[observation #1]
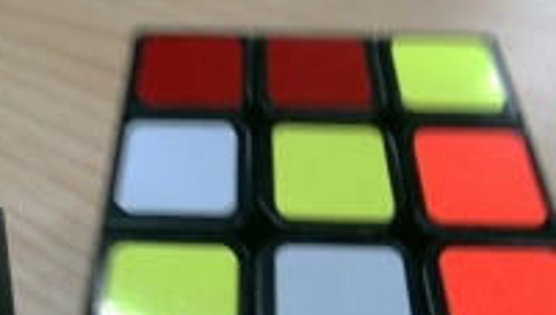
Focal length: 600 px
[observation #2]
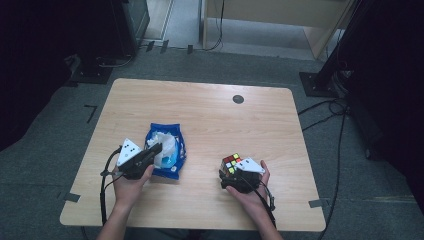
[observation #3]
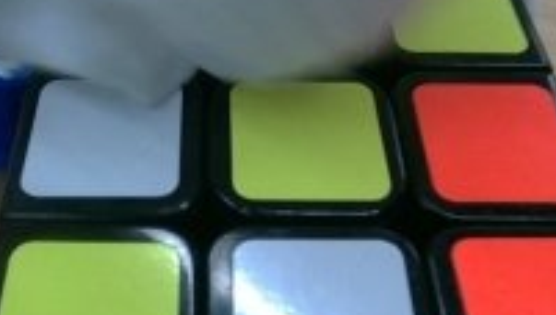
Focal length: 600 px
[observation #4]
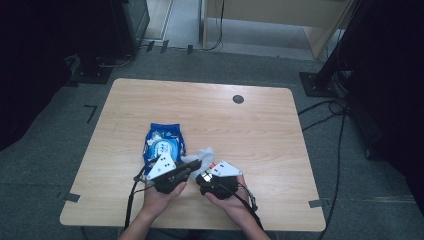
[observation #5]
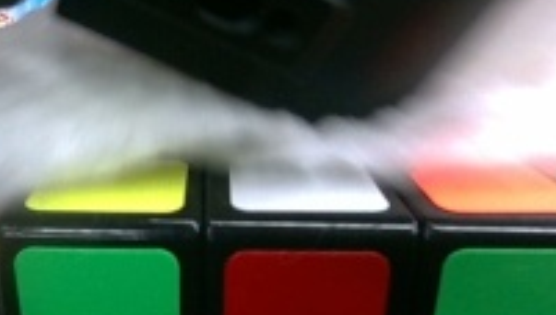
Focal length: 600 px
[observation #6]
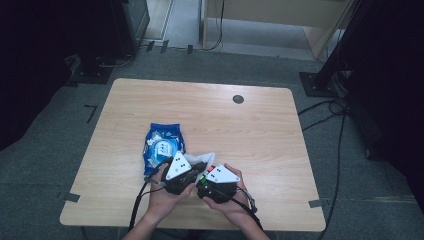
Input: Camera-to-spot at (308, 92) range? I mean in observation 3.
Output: 7.9 centimeters
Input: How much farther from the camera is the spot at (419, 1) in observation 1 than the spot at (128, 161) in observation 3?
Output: 12.5 centimeters
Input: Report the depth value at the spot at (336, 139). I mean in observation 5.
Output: 6.4 centimeters
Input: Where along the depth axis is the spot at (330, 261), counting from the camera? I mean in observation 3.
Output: 6.5 centimeters
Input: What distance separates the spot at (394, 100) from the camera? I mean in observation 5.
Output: 6.9 centimeters
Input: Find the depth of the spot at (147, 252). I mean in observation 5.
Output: 5.0 centimeters
